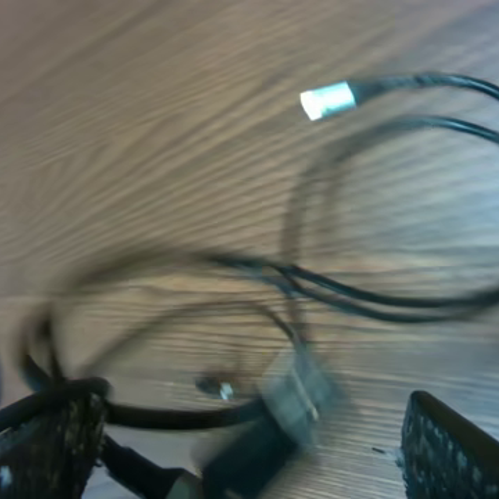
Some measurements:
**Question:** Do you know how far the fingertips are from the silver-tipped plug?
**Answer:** about 21.5cm

